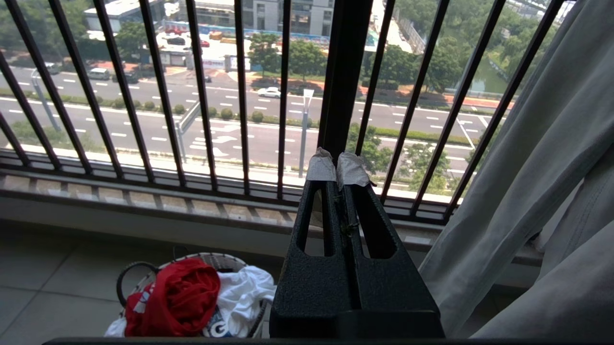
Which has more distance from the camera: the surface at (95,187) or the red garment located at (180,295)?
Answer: The surface at (95,187).
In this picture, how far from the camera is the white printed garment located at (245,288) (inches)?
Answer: About 32.2in.
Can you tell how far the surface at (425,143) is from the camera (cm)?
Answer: About 98.7cm.
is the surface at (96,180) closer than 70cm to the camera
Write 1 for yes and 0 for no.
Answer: 0
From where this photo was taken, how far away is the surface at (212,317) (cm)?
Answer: About 76.5cm.
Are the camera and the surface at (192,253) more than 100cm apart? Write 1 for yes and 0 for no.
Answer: 1
